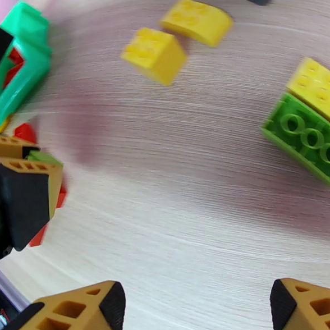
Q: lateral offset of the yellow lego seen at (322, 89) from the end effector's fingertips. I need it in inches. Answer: Right: 3.3 inches
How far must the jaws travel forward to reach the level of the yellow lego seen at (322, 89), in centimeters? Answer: 8.9 centimeters
